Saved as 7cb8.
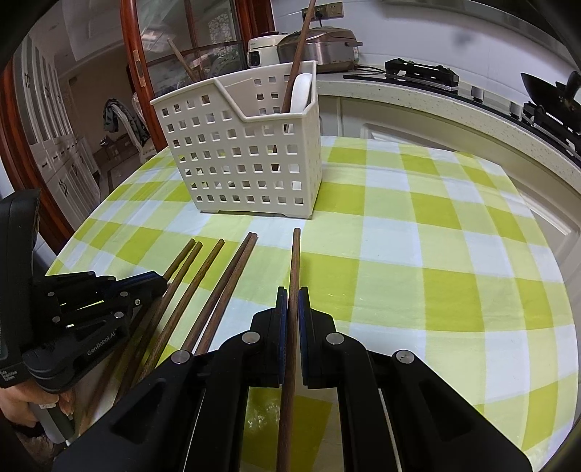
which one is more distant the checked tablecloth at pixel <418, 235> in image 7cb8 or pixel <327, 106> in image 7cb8 pixel <327, 106> in image 7cb8
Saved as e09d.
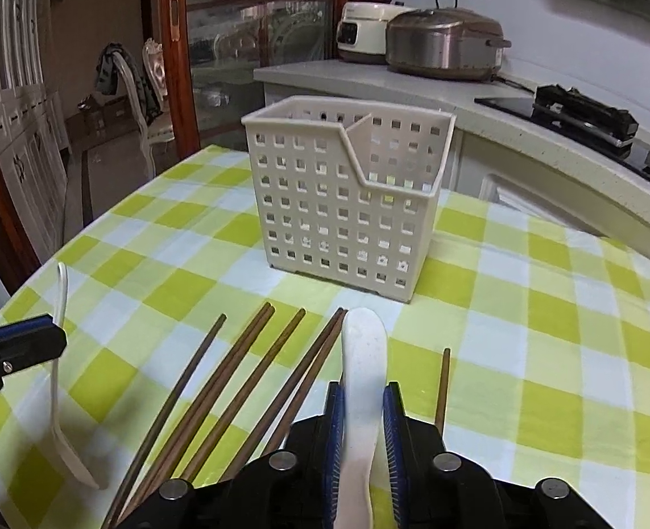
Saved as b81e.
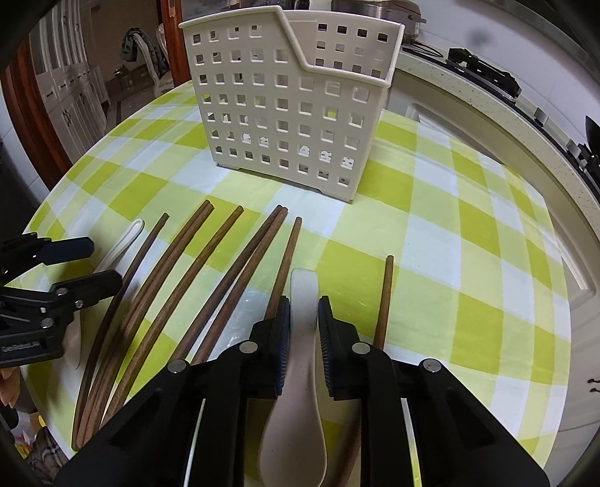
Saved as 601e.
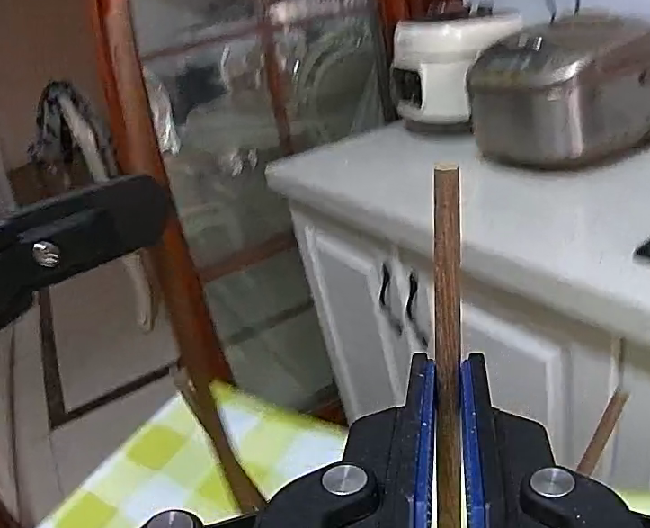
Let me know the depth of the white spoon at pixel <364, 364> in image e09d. 12.9 cm
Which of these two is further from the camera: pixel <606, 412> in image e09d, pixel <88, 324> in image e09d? pixel <88, 324> in image e09d
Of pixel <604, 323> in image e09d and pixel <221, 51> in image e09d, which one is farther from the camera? pixel <221, 51> in image e09d
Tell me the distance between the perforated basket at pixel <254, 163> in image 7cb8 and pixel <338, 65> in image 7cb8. 79.0 cm
